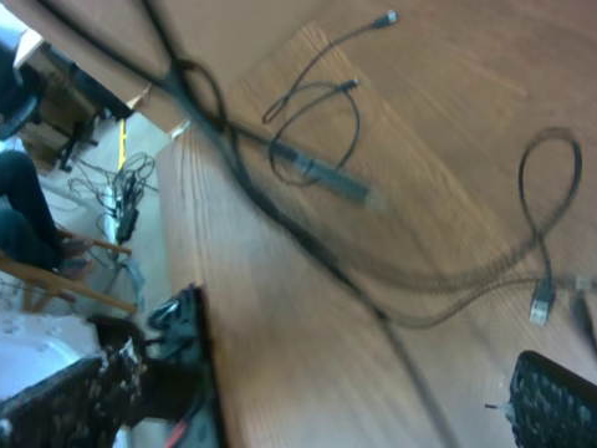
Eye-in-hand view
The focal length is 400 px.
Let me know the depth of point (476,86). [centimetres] 47.6 centimetres
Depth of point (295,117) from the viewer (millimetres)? 658 millimetres
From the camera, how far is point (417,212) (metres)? 0.443 metres
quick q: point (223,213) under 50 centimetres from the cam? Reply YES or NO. NO
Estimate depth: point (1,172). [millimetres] 1785 millimetres
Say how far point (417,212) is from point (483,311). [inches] 5.2 inches
